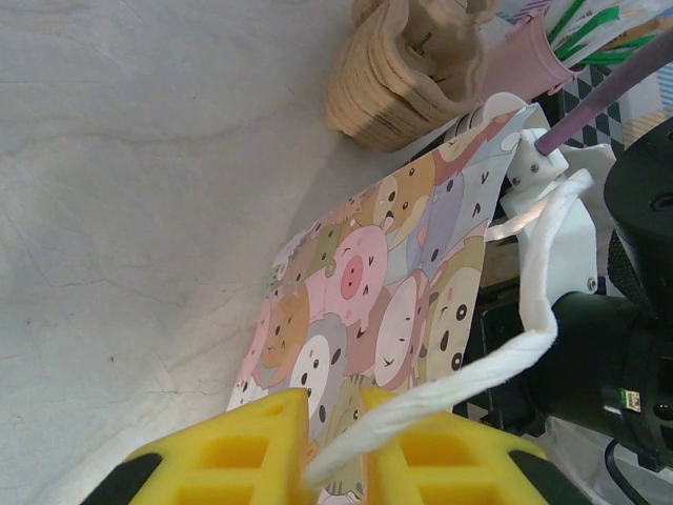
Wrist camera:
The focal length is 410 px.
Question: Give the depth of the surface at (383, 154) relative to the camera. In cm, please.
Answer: Roughly 47.6cm from the viewpoint.

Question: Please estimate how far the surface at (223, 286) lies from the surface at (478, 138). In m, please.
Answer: Approximately 0.255m.

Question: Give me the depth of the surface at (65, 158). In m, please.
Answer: Depth: 0.317m.

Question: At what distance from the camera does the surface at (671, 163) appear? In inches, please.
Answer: Around 3.7in.

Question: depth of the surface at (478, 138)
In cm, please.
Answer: I'd estimate 17.0cm.

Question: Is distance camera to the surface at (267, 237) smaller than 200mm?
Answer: no

